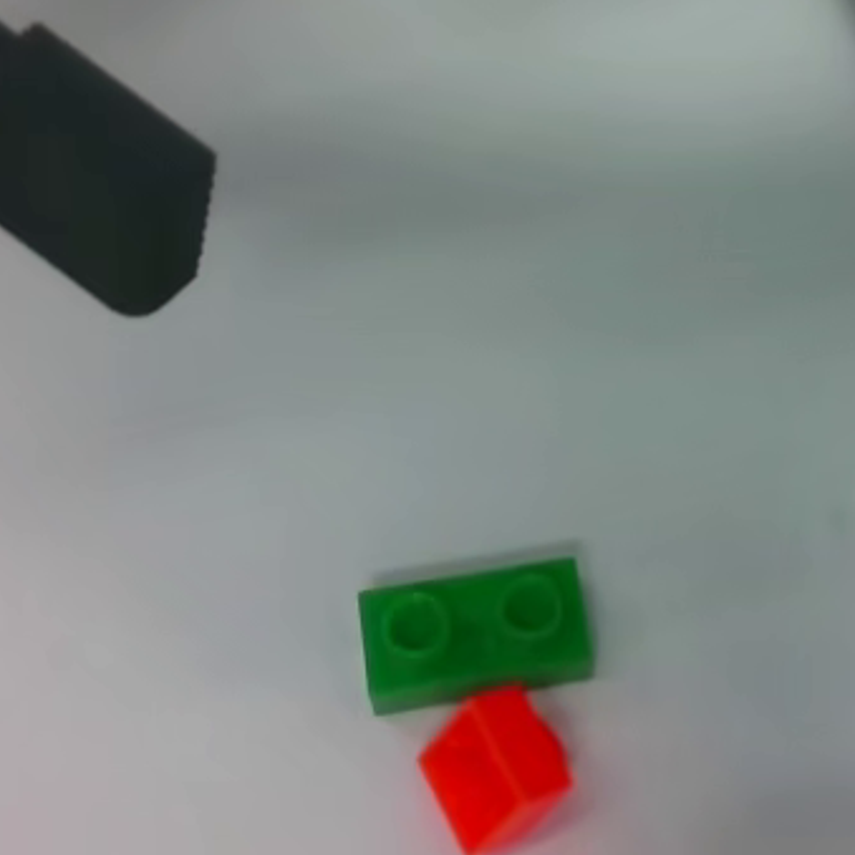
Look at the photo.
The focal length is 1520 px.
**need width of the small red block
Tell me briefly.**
Best guess: 1.8 cm.

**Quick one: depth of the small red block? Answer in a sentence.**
It's 20.9 cm away.

